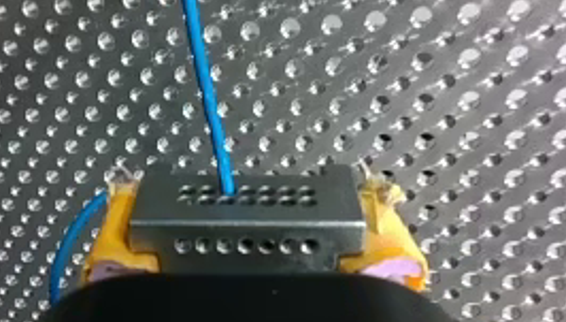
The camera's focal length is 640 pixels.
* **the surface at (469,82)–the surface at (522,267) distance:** 0.10 metres
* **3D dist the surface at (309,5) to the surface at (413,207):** 0.11 metres
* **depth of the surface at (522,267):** 0.33 metres
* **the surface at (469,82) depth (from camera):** 0.30 metres
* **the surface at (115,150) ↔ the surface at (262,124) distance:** 0.09 metres
